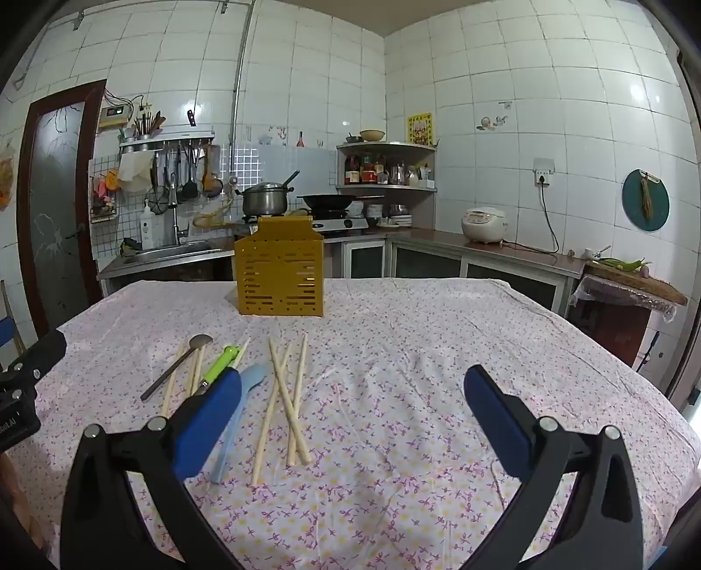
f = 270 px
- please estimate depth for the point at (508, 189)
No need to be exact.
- 1.4 meters.
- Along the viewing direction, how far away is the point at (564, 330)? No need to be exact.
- 0.4 meters.
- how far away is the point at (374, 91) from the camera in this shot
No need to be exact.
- 1.9 meters.
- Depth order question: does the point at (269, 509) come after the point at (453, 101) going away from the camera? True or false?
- False.
